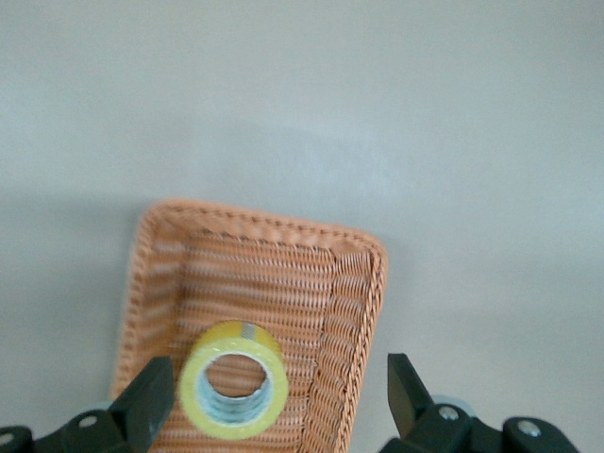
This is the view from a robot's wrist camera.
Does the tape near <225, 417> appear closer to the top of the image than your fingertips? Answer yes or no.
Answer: No
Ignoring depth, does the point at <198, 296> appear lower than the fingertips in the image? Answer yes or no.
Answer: No
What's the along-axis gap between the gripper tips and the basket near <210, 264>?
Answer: 24 centimetres
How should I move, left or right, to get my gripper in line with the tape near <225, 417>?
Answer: Left
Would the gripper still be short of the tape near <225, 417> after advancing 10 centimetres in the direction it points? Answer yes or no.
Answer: Yes
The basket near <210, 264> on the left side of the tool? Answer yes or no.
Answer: Yes
